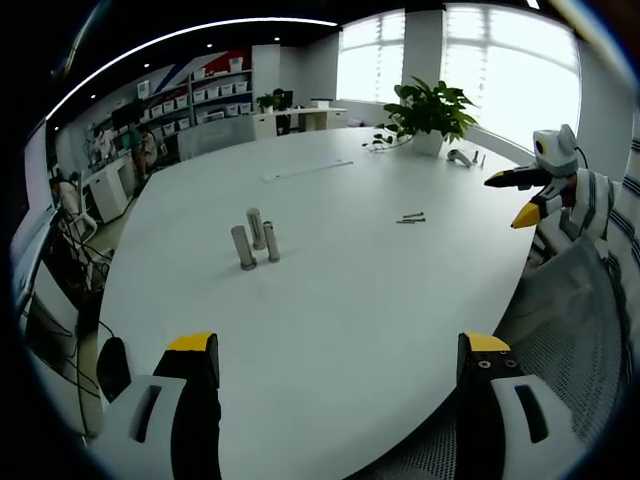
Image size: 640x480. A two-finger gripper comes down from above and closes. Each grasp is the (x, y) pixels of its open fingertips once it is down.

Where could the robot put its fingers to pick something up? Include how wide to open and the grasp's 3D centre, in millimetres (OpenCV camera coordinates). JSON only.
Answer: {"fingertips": [[228, 250], [257, 244]], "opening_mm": 42, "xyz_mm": [-126, 4, 272]}

